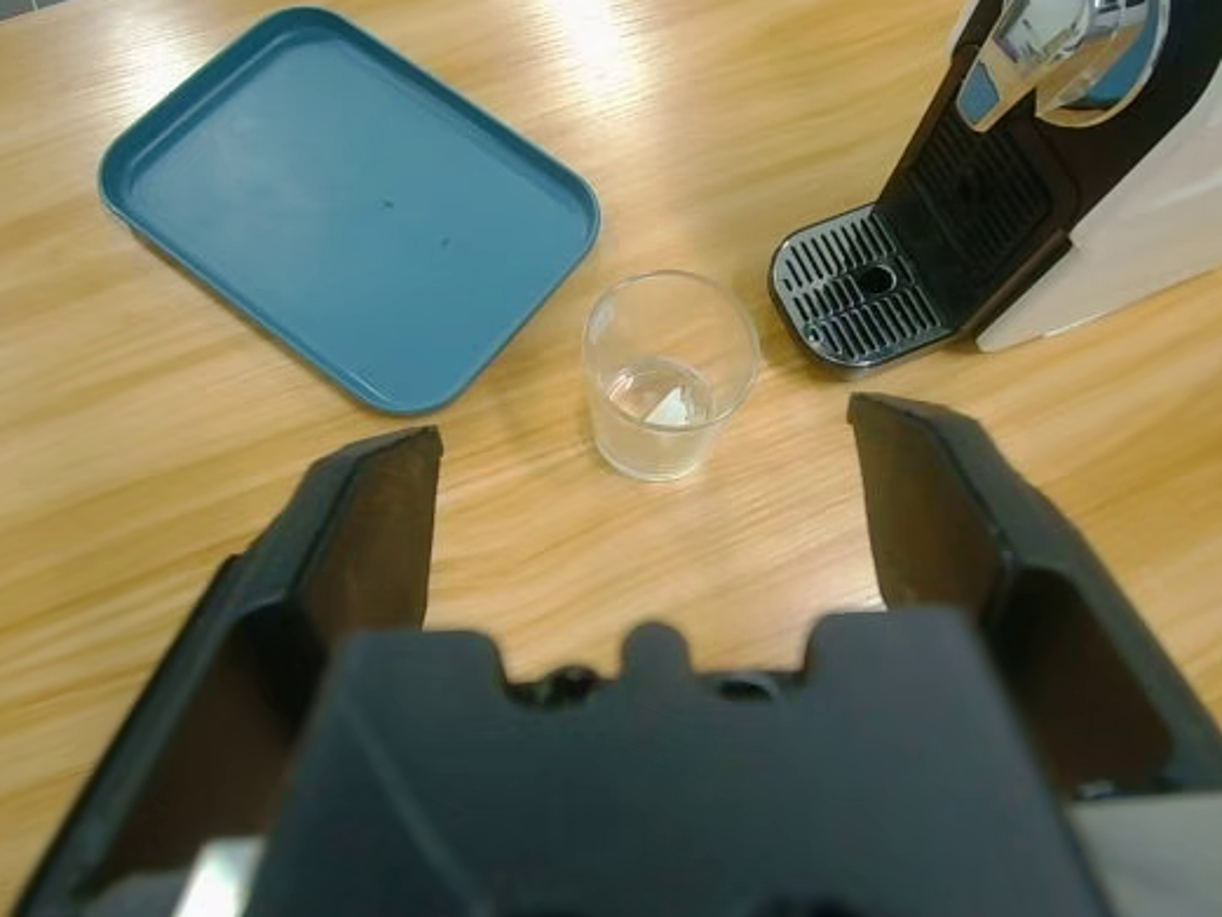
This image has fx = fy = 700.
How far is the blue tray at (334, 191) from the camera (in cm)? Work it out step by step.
True size ≈ 17.4 cm
Edge pixels: (258, 324), (436, 79)
Size in pixels = sqrt((436 - 258)^2 + (324 - 79)^2) = 303 px
Distance = focal length * true size / size in pixels = 700 * 17.4 / 303 = 40.2 cm
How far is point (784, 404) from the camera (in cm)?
36.4
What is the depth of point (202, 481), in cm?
33.5
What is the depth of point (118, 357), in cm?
34.9
